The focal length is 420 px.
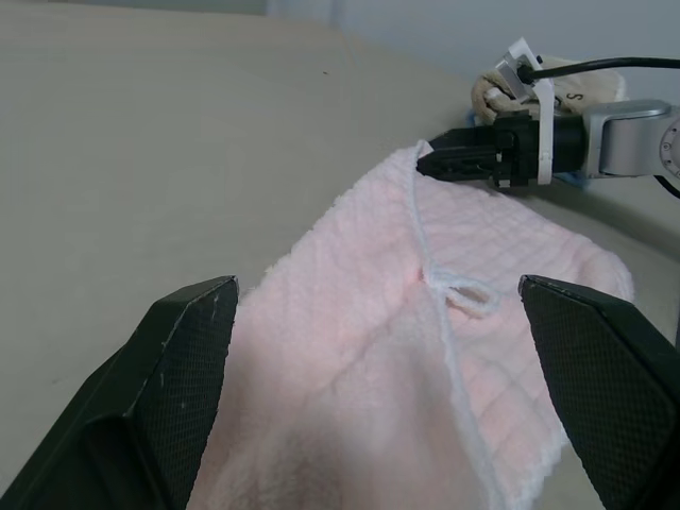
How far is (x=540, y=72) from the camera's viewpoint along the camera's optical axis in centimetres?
36.1

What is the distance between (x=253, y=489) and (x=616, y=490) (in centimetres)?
10.0

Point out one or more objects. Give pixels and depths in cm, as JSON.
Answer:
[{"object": "towel", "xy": [404, 350], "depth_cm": 18.6}]

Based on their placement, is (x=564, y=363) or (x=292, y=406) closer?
(x=564, y=363)

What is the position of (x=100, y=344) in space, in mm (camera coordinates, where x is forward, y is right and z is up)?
(166, -97, -36)

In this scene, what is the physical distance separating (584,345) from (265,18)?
0.90 metres

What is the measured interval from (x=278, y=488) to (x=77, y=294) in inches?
4.94

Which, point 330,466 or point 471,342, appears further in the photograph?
point 471,342

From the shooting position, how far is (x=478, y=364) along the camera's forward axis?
0.19 metres

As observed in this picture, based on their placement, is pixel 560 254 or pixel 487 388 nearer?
pixel 487 388

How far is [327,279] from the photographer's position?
8.38 inches

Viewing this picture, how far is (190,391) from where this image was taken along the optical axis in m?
0.07

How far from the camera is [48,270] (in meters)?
0.19

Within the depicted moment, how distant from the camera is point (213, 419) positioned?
0.08m

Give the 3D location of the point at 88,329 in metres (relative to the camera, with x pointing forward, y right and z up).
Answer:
(0.171, -0.104, -0.031)

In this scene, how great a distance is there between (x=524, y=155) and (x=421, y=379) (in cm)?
24.4

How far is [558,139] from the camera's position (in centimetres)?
33.5

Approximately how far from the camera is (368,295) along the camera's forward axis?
0.21m
